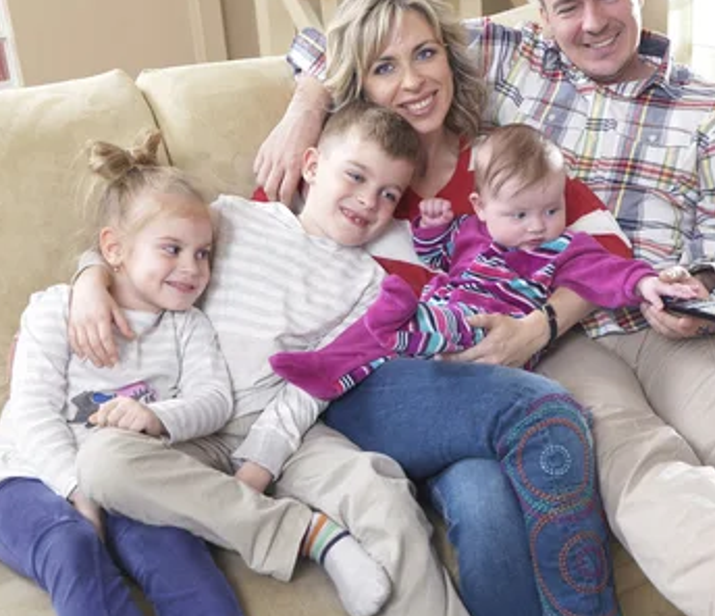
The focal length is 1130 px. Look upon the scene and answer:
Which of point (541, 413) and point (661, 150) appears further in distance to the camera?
point (661, 150)

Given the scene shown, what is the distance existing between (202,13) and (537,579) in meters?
3.67

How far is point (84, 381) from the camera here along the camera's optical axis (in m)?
1.55

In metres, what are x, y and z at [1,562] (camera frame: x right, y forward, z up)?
(-0.47, 1.45, -0.33)

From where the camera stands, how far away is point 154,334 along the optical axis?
5.24ft

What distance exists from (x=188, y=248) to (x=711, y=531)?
783mm

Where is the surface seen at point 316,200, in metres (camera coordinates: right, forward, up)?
(-0.06, 1.67, 0.16)

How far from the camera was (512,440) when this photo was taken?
4.70 ft

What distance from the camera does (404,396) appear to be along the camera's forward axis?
1540mm

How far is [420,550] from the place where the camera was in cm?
136

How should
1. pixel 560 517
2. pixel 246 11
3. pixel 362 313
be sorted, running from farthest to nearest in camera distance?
pixel 246 11, pixel 362 313, pixel 560 517

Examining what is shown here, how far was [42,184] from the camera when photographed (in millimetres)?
1715

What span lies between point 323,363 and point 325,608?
0.35 metres

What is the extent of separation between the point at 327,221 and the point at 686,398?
1.87ft

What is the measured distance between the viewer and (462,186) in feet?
5.79

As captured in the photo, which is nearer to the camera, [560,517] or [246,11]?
[560,517]

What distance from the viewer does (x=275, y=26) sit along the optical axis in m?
3.81

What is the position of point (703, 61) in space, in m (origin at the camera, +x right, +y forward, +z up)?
(1.31, 4.40, 0.93)

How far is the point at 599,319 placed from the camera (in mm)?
1713

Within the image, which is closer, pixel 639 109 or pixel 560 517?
pixel 560 517

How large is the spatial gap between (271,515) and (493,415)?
0.32 metres

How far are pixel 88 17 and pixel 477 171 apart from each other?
10.3ft

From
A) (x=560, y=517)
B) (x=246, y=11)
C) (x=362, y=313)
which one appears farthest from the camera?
(x=246, y=11)
